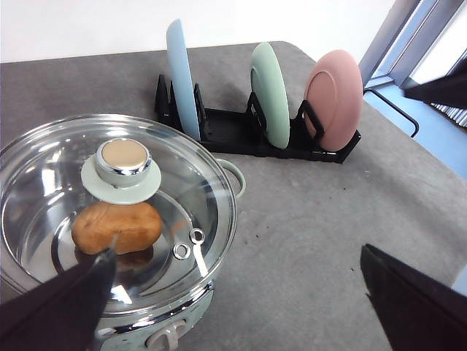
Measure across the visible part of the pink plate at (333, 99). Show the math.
Actual size ≈ 19.7 cm
Opposite edges: (325, 151), (340, 49)
Size in pixels = sqrt((340 - 325)^2 + (151 - 49)^2) = 103 px
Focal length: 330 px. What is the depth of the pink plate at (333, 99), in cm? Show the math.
Distance from the camera = focal length * actual size / size in pixels = 330 * 19.7 / 103 = 63.1 cm
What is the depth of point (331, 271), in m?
0.527
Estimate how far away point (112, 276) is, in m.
0.103
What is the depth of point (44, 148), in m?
0.361
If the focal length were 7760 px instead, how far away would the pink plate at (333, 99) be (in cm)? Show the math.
Distance from the camera = focal length * actual size / size in pixels = 7760 * 19.7 / 103 = 1484.2 cm
